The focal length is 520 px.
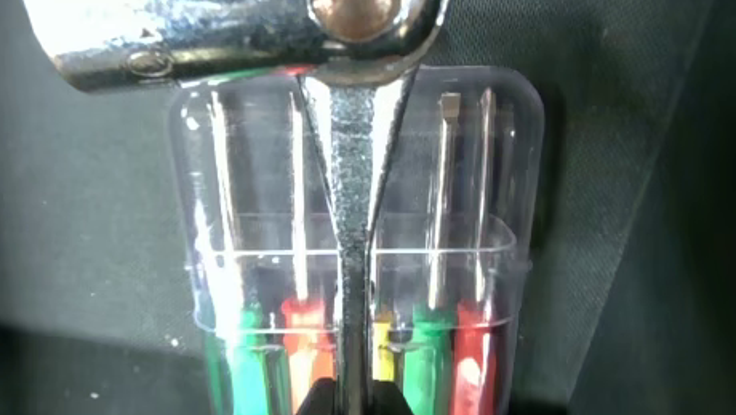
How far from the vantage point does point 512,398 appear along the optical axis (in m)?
0.145

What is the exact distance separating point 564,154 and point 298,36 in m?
0.084

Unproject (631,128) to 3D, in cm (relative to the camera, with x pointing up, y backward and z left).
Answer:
(1.8, -11.7, -5.9)

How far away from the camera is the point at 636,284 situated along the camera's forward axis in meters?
0.127

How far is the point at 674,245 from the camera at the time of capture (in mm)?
119

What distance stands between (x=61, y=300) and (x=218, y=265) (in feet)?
0.168

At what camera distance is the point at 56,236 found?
13.0 cm

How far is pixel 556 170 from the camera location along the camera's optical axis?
0.121m

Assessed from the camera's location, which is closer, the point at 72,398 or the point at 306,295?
the point at 306,295

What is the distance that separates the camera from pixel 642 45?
111 mm

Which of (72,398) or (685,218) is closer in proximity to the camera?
(685,218)

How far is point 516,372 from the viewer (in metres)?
0.142

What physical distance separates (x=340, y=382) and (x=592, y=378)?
0.089 m

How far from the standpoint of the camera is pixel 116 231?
0.422ft

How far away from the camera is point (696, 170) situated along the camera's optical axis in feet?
0.371

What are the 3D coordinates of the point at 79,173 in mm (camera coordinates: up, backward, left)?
(8, -123, 69)

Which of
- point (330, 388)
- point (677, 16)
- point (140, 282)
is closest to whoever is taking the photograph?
point (330, 388)

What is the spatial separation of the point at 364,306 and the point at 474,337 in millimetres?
57

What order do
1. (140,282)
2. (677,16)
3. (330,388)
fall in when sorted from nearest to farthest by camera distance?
(330,388)
(677,16)
(140,282)

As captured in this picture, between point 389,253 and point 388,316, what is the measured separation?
1.4 centimetres

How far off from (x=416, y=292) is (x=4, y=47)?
10.7 centimetres

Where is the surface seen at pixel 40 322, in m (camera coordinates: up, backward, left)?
(-0.032, -0.140, 0.090)

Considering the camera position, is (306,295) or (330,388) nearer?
(330,388)
